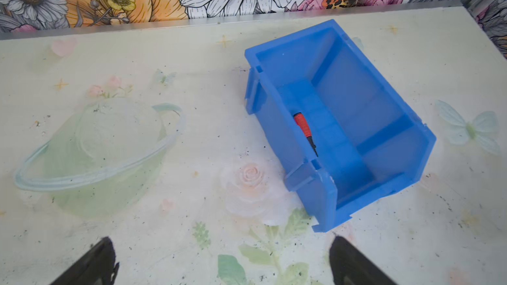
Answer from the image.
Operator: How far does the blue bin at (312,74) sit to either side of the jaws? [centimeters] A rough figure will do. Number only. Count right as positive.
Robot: 17
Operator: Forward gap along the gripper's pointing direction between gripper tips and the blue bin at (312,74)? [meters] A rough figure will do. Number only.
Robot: 0.34
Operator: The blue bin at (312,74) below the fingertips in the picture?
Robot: no
